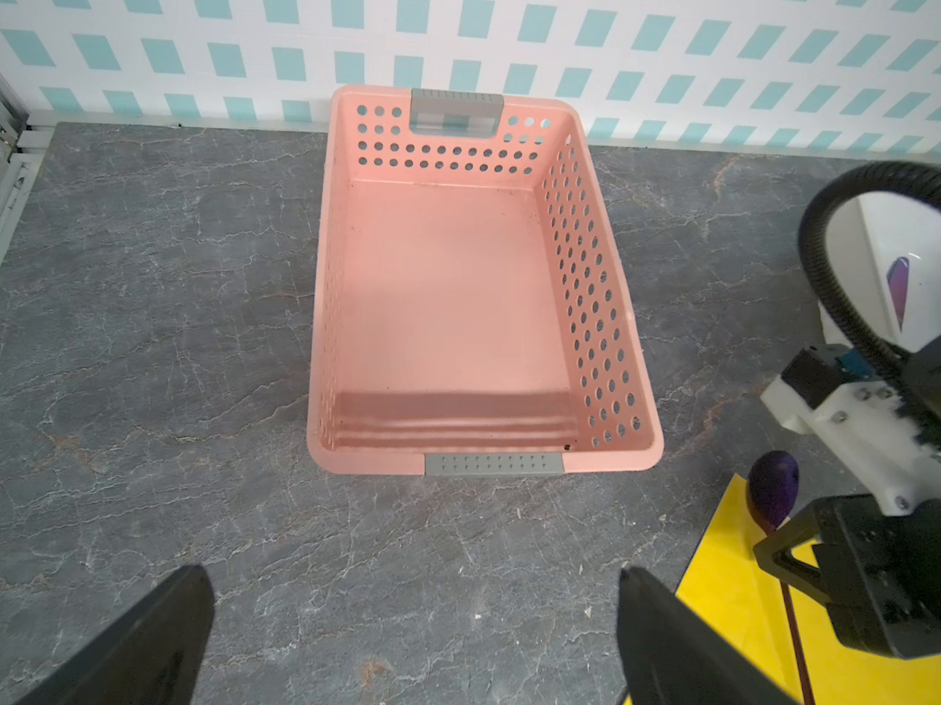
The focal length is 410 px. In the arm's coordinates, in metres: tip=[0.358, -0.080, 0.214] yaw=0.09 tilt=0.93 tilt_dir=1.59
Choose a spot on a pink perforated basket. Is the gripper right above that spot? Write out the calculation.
Pink perforated basket: pixel (451, 288)
Where the gripper would land: (378, 581)
Error right in the picture: about 0.060 m
Error up in the picture: about 0.219 m
Picture right, in the arm's axes = (cos(yaw), sin(yaw)) = (cos(0.09), sin(0.09)) = (0.996, 0.090)
Picture up, in the arm's axes = (-sin(yaw), cos(yaw)) = (-0.090, 0.996)
Move = error right * picture right + error up * picture up = 0.060 * (0.996, 0.090) + 0.219 * (-0.090, 0.996) = (0.040, 0.224) m
Target = tip + move = (0.358, -0.080) + (0.040, 0.224) = (0.398, 0.144) m
Distance to move = sqrt(0.040^2 + 0.224^2) = 0.228 m
Lined up (within 0.02 m)? 0.228 >= 0.02, so no
